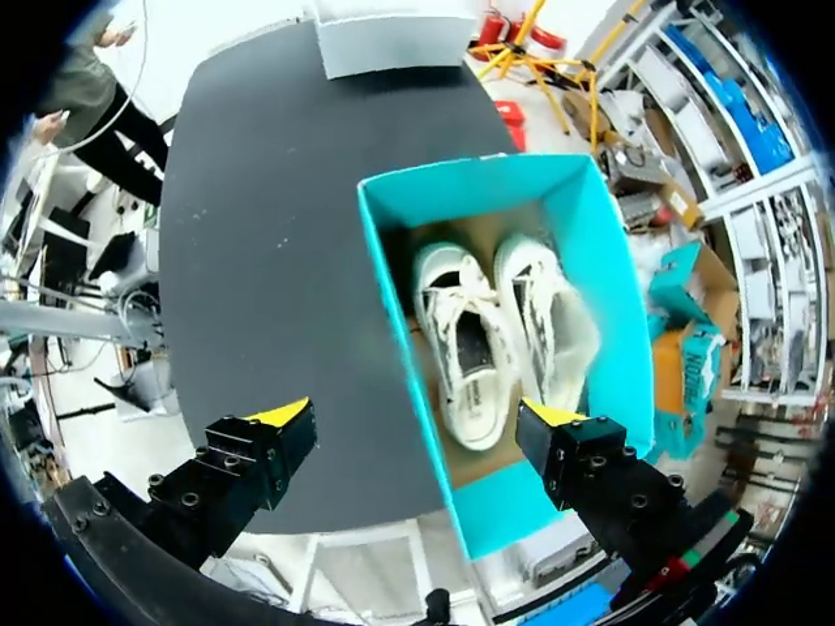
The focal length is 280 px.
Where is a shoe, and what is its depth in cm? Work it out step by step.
Location: (479, 351)
Endpoints: (433, 354), (508, 334)
Size in pixels = sqrt((508 - 433)**2 + (354 - 334)**2) = 78 px
Physical size ~ 8.6 cm
Distance from the camera = focal length * physical size / size in pixels = 280 * 8.6 / 78 = 30.9 cm
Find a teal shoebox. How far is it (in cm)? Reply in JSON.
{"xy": [497, 509], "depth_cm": 27.6}
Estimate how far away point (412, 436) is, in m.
0.355
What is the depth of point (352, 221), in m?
0.370
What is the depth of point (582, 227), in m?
0.316
